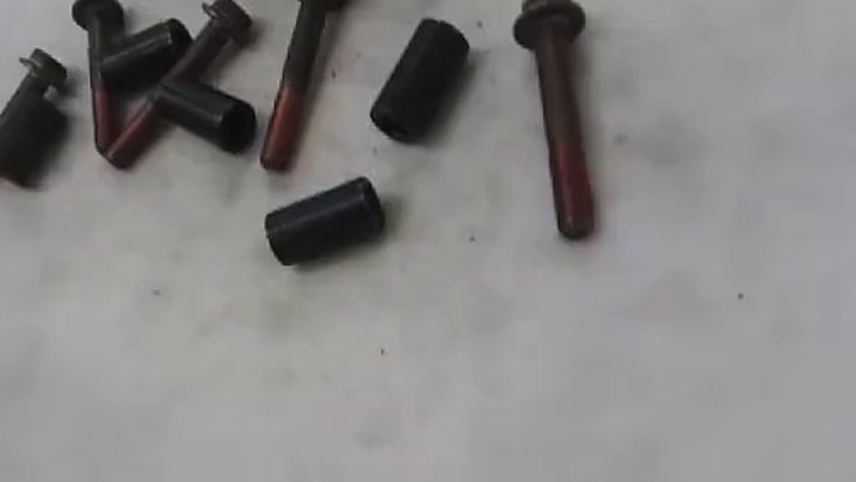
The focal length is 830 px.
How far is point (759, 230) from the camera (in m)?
0.21
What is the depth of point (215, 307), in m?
0.28
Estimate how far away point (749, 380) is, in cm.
20.1
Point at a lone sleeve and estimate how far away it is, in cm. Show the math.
Pixel: (325, 220)
Opposite edges: (270, 246), (380, 203)
Size in the image = sqrt((380 - 270)**2 + (246 - 203)**2) = 118 px
True size ~ 3.6 cm
Depth = focal length * true size / size in the image = 830 * 3.6 / 118 = 25.3 cm
